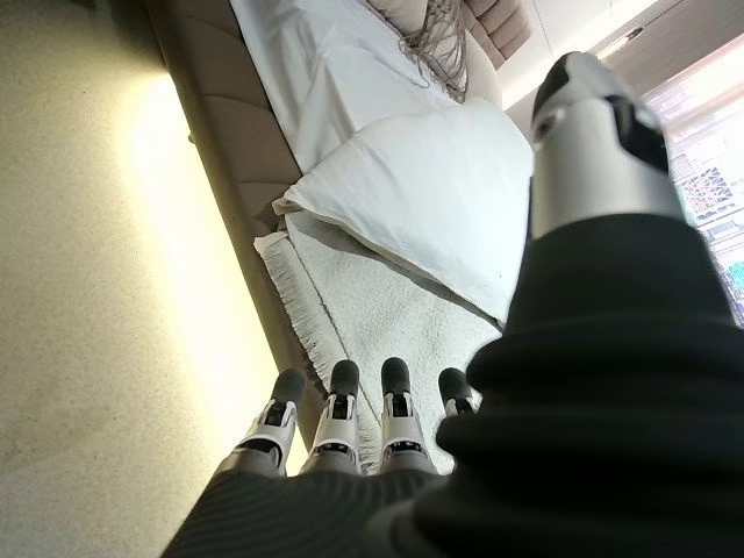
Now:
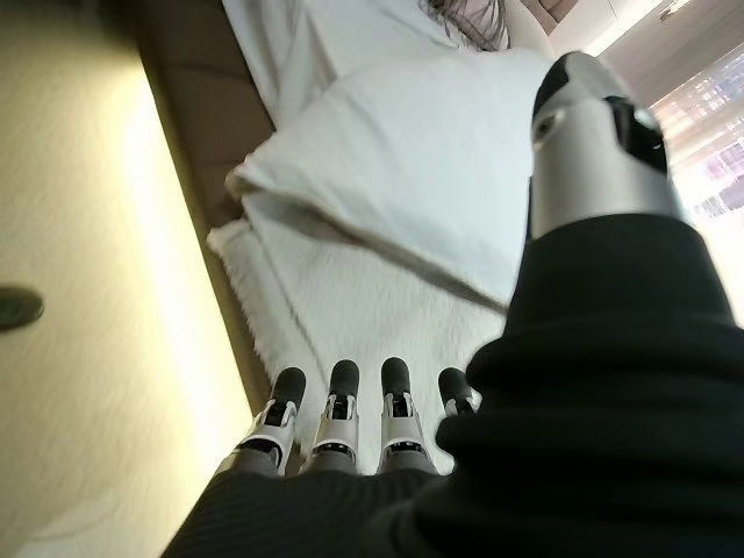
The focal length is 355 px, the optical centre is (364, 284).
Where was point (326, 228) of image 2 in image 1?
[345, 240]
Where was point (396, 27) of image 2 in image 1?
[386, 72]
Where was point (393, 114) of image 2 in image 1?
[400, 162]
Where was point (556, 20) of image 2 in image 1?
[504, 57]
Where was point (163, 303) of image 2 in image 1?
[192, 295]
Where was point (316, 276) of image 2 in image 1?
[341, 278]
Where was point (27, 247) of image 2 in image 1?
[80, 242]
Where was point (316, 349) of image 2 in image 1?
[342, 332]
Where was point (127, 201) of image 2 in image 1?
[158, 205]
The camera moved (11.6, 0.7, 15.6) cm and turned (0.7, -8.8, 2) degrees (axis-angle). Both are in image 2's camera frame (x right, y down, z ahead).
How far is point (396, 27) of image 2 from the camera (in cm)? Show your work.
Same point in image 1: (386, 72)
Lens distortion: small
Corrected for the turn = (386, 72) rotated by (-0.7, 8.8, -2) degrees = (434, 72)
Parallax in y = 72 − 27 = 45 px
Pixels from centre = 72 − 284 = -212 px
Depth = (focal length × move down − pixels from centre × move ahead) ÷ parallax = (355 × 0.7 − (-212) × 15.6) ÷ 45 = (248.5 − (-3307.2)) ÷ 45 = 3555.7 ÷ 45 = 79.0 cm
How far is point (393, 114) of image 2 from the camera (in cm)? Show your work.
Same point in image 1: (400, 162)
Lens distortion: small
Corrected for the turn = (400, 162) rotated by (-0.7, 8.8, -2) degrees = (452, 161)
Parallax in x = 452 − 393 = 59 px
Pixels from centre = 452 − 364 = 88 px
Depth = (focal length × move right − pixels from centre × move ahead) ÷ parallax = (355 × 11.6 − 88 × 15.6) ÷ 59 = (4118 − 1372.8) ÷ 59 = 2745.2 ÷ 59 = 46.5 cm
